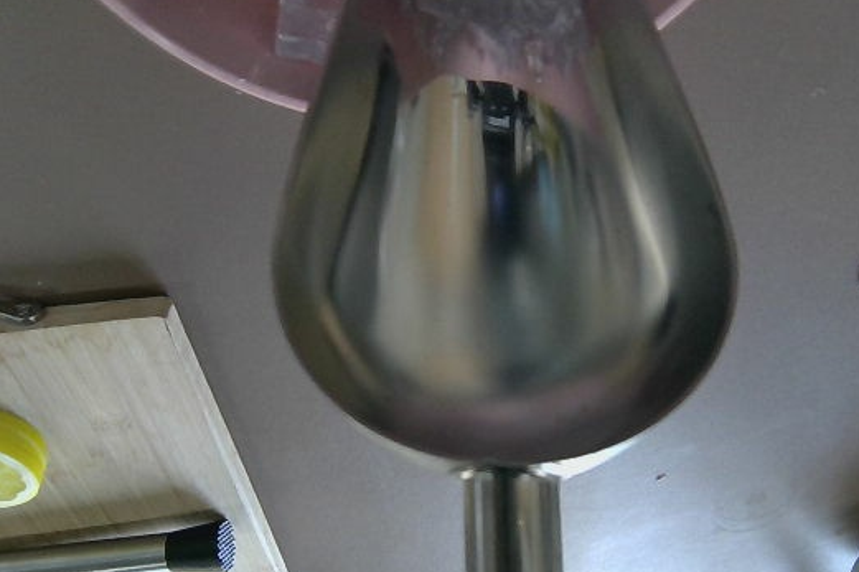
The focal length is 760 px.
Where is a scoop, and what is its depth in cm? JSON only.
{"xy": [503, 248], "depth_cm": 12.8}
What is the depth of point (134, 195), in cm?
33.3
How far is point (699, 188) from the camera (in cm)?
14.2
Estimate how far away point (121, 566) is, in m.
0.47
